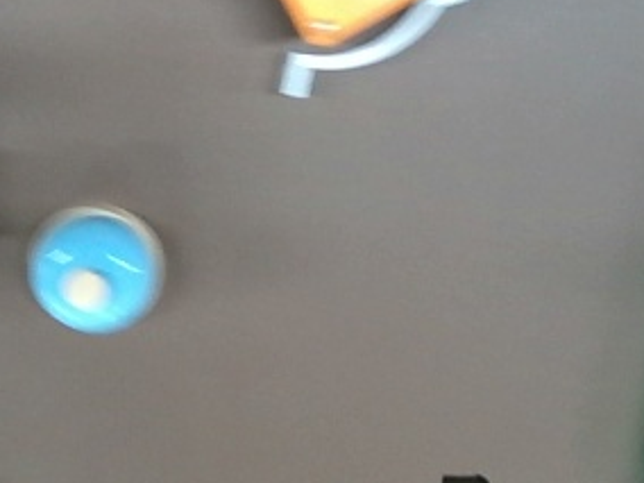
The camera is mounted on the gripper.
Question: Quick one: depth of the point at column 429, row 413?
Answer: 49.1 cm

Question: Is the separation between the point at column 620, row 266 and the camera under 80 cm? Return a boolean.
Answer: true

Question: How far into the scene is the point at column 363, row 311, counting from the camera?
Answer: 47.1 cm

Question: What's the depth to the point at column 626, row 37?
Answer: 44.1 cm

Question: what depth is the point at column 189, row 28 at
Answer: 42.0 cm

